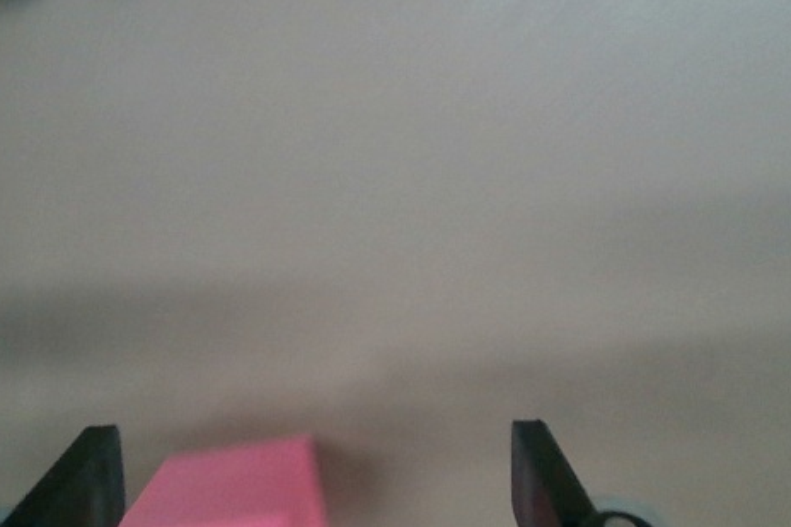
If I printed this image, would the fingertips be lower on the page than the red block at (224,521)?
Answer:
no
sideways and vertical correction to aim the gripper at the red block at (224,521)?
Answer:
0.035 meters left, 0.055 meters down
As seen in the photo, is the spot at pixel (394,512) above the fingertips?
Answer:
no
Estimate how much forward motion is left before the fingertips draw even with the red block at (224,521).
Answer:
around 0.047 meters
